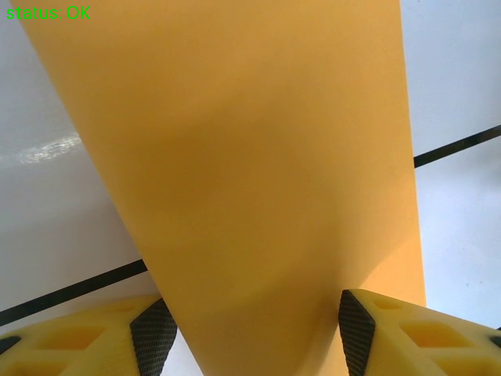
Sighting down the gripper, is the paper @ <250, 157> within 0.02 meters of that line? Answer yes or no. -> No
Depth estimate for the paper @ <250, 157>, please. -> Around 0.073 meters
